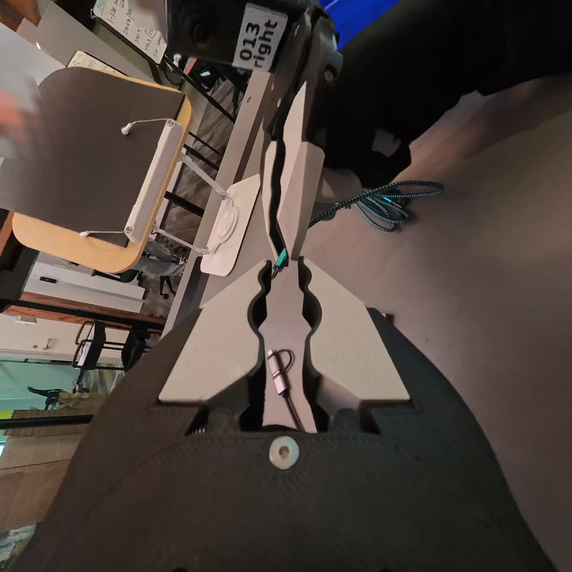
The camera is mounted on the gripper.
What's the distance from my viewpoint to the plug at (281,260)? Answer: about 5.9 in
What's the distance from my viewpoint to the surface at (539,232)? Answer: about 6.5 in
What's the distance from my viewpoint to the surface at (291,537)? Answer: about 1.5 in
What's the distance from my viewpoint to the surface at (336,133)? Answer: about 6.2 in
What's the distance from my viewpoint to the surface at (68,374)? Answer: about 158.0 in
What's the distance from my viewpoint to the surface at (366,70)? Answer: about 6.2 in
